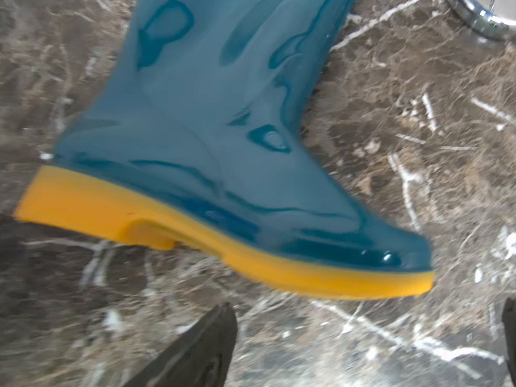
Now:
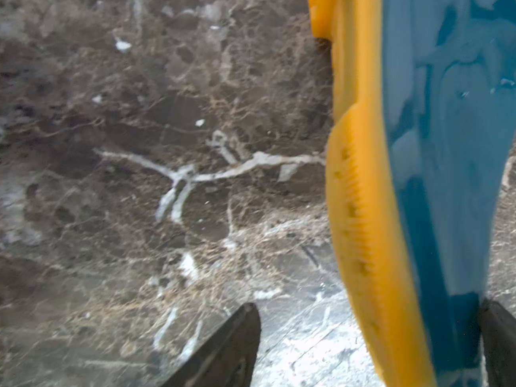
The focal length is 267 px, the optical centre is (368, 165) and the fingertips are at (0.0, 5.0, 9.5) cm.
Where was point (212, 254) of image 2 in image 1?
[134, 305]
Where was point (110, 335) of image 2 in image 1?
out of view
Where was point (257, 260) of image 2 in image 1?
[176, 300]
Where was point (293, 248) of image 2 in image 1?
[206, 282]
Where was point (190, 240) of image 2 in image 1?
[113, 297]
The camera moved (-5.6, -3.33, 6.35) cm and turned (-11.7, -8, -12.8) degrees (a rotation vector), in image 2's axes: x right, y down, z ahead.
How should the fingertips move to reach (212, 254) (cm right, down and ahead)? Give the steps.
Same point in image 1: (134, 305)
Lens distortion: small
Without the rotation = (134, 305) rotated by (11.7, 8, 12.8) degrees = (189, 190)
Shift in y = 190 - 254 = -64 px
Pixels from centre = 190 - 165 = 25 px
Depth = (focal length * move down - pixels from centre * move ahead) / shift = (267 * (-3.33) - 25 * 6.35) / (-64) = (-889.11 - 158.75) / (-64) = -1047.86 / (-64) = 16.4 cm
Right of the camera ~ -9.6 cm
Down from the camera ~ 5.1 cm
Offset = (right, down, depth) - fingertips = (-9.6, 5.1, 16.4) - (0.0, 5.0, 9.5) = (-9.6, 0.1, 6.9) cm
If I closed now, would that point be between the fingertips? no
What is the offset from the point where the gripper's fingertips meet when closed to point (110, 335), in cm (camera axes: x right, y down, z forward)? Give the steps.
Same point in image 1: out of view, so can't triangulate
Estimated depth ~ 14.9 cm
Right of the camera ~ -14.4 cm
Down from the camera ~ 8.9 cm
Offset = (right, down, depth) - fingertips = (-14.4, 8.9, 14.9) - (0.0, 5.0, 9.5) = (-14.4, 3.9, 5.4) cm
If I closed now, would that point be between the fingertips? no
